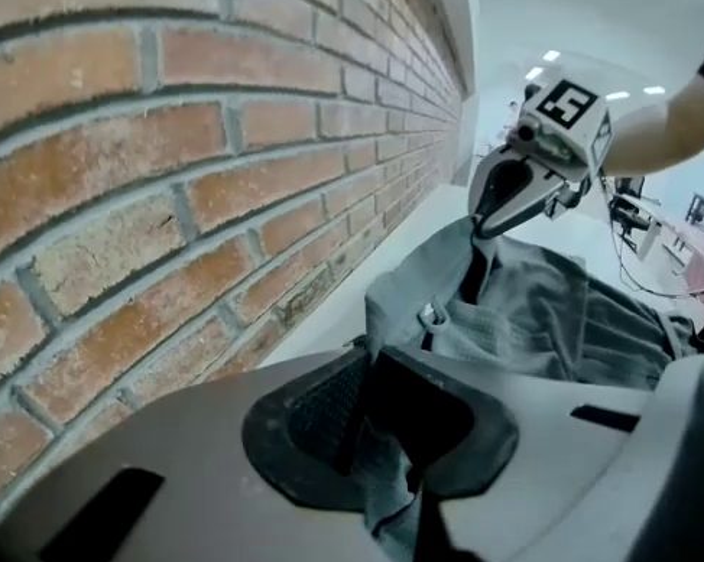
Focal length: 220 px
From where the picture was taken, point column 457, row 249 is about 7 inches away.
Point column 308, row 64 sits 7 inches from the camera.
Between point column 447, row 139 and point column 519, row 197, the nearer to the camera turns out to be point column 519, row 197.
